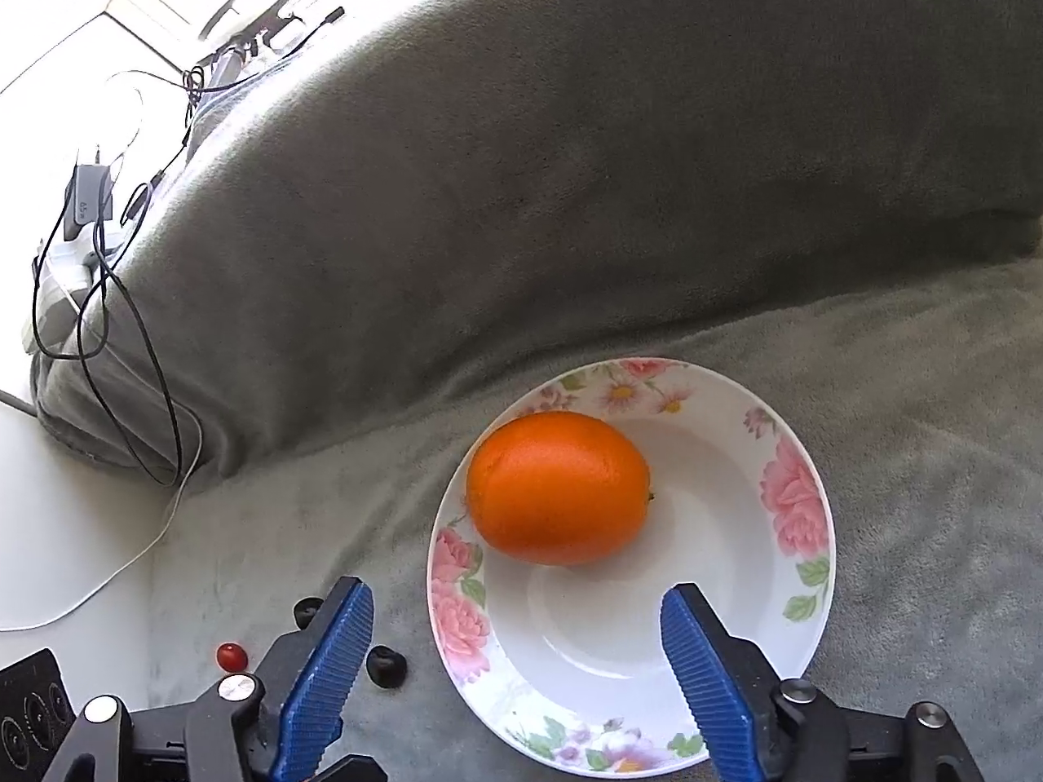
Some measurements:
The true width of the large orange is 74 mm.
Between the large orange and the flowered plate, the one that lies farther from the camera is the flowered plate.
